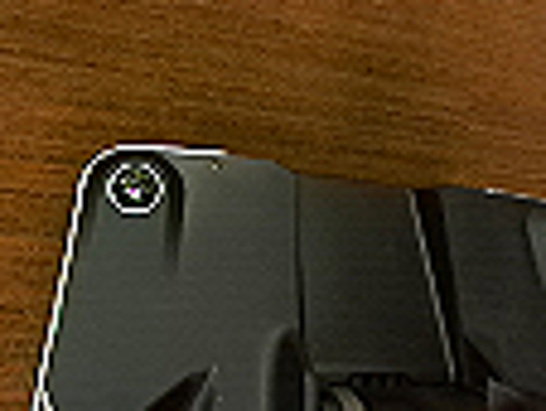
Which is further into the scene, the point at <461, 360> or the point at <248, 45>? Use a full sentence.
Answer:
Out of the point at <461, 360> and the point at <248, 45>, the one further from the camera is the point at <248, 45>.
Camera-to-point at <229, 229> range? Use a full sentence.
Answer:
The point at <229, 229> sits 45.9 cm from the camera.
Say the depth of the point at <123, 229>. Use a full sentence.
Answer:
The range from the camera to the point at <123, 229> is 43.3 cm.
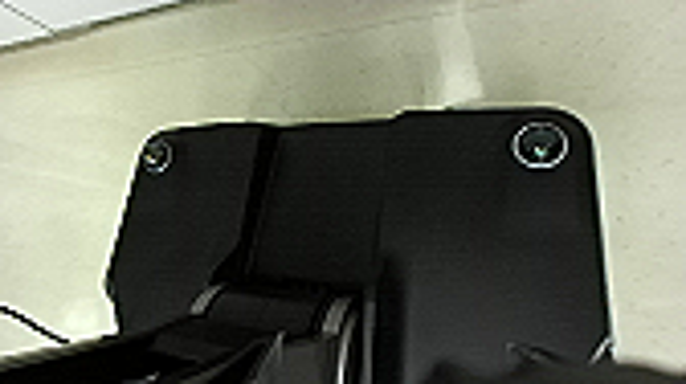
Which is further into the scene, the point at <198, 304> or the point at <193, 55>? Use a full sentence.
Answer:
Out of the point at <198, 304> and the point at <193, 55>, the one further from the camera is the point at <193, 55>.
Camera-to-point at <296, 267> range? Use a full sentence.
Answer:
The point at <296, 267> sits 48.3 cm from the camera.
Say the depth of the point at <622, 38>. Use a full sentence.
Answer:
The range from the camera to the point at <622, 38> is 66.5 cm.
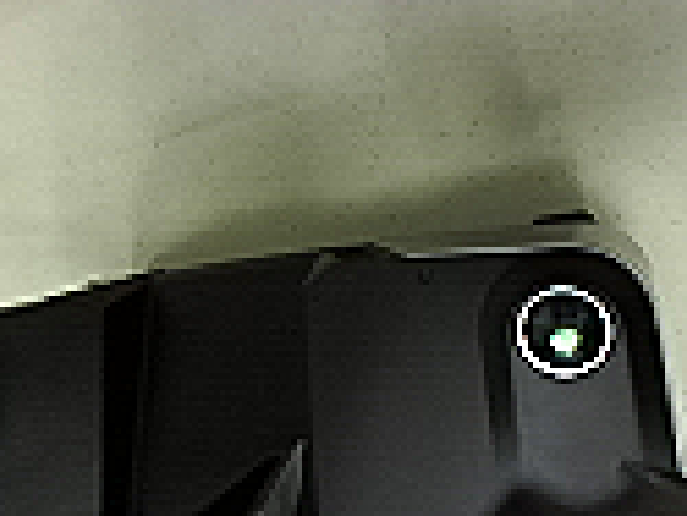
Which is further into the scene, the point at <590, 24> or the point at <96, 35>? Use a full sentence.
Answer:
Out of the point at <590, 24> and the point at <96, 35>, the one further from the camera is the point at <96, 35>.
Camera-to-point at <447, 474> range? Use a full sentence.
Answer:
The point at <447, 474> sits 31.0 cm from the camera.
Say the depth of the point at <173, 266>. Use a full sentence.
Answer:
The range from the camera to the point at <173, 266> is 75.2 cm.
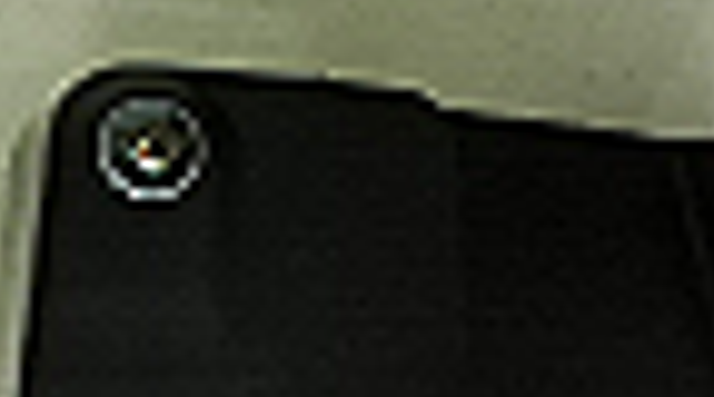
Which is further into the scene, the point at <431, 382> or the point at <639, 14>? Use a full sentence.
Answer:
Out of the point at <431, 382> and the point at <639, 14>, the one further from the camera is the point at <639, 14>.
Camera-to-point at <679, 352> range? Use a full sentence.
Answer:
The point at <679, 352> sits 55.2 cm from the camera.
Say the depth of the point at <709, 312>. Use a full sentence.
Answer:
The range from the camera to the point at <709, 312> is 56.9 cm.
